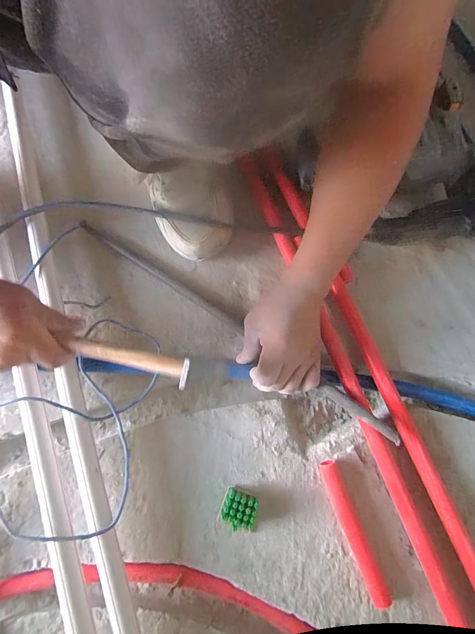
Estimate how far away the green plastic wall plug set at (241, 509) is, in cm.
38.3
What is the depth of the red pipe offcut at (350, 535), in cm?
37.8
